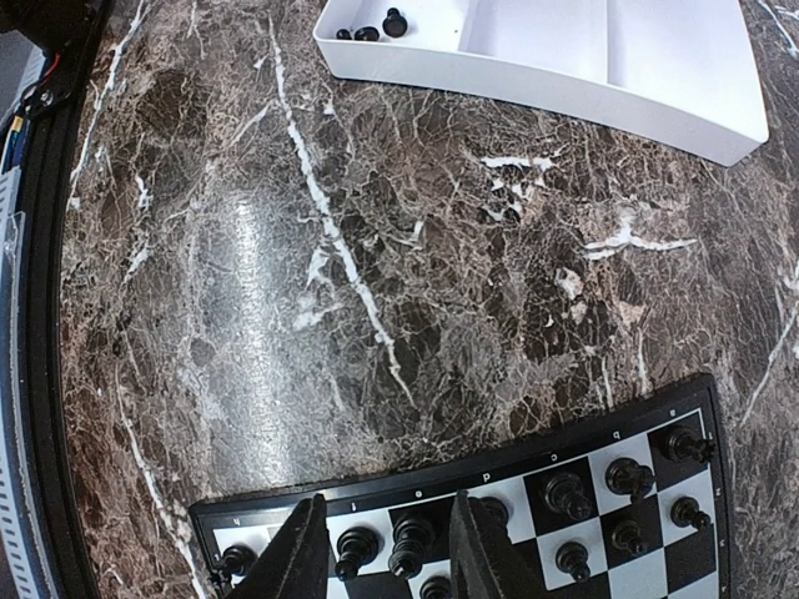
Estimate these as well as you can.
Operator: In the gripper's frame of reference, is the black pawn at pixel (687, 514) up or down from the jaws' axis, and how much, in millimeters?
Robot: 68 millimeters down
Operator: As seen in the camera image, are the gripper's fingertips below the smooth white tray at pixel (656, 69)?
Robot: yes
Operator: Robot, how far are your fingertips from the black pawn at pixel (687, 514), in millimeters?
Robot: about 159 millimeters
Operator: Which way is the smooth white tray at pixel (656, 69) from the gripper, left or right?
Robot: right
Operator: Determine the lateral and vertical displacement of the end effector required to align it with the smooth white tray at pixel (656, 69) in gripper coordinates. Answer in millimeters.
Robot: 171 millimeters right; 131 millimeters up
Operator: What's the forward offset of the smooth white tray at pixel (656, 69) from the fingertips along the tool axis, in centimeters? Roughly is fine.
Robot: about 19 centimeters
